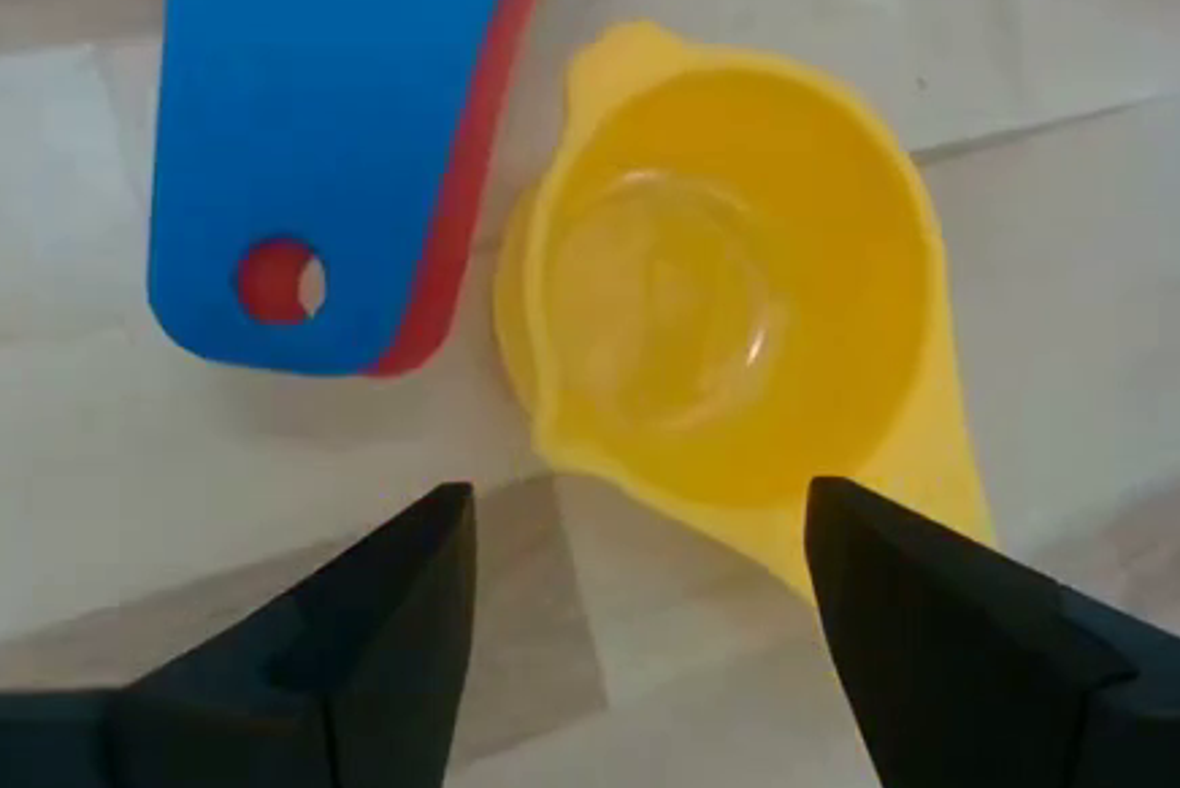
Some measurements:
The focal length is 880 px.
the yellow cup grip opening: 76 millimetres
